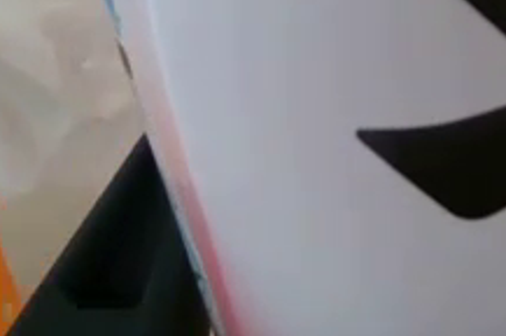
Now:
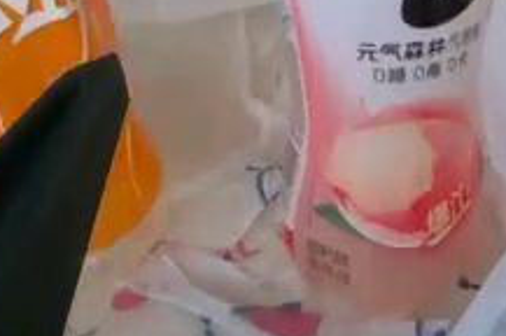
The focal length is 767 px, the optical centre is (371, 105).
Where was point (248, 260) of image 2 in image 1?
out of view
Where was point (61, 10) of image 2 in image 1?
out of view
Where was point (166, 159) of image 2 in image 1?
out of view
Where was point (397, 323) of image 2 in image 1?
out of view
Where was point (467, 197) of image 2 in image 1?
out of view
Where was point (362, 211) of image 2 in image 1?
out of view
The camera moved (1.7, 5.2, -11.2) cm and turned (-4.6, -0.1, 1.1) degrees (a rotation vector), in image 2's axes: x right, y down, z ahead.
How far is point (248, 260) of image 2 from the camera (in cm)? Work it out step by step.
In image 1: out of view, so can't triangulate
Depth ≈ 28.7 cm
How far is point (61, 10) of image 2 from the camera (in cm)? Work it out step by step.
In image 1: out of view, so can't triangulate
Depth ≈ 22.6 cm
